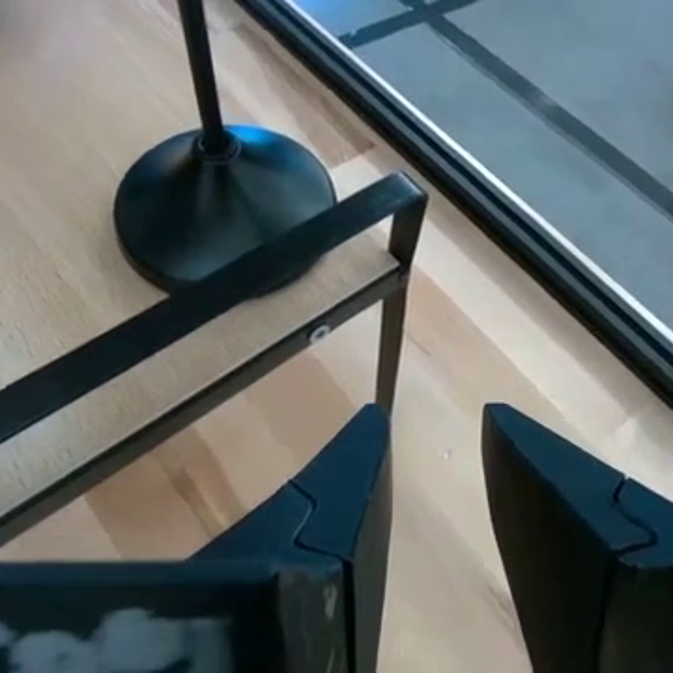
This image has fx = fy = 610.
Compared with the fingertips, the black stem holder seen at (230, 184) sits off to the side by 5.8 centimetres to the left.
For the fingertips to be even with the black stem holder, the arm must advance 8.5 centimetres.
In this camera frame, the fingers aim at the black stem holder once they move up.
